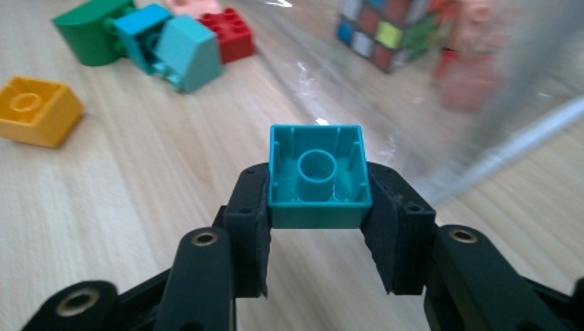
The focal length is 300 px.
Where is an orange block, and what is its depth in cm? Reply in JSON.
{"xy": [42, 106], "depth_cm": 16.4}
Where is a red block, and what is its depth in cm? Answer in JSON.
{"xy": [226, 24], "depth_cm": 21.0}
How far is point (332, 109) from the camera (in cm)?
19.7
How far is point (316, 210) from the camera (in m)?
0.087
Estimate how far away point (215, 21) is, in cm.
20.8
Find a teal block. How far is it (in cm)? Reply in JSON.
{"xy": [318, 192], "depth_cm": 9.1}
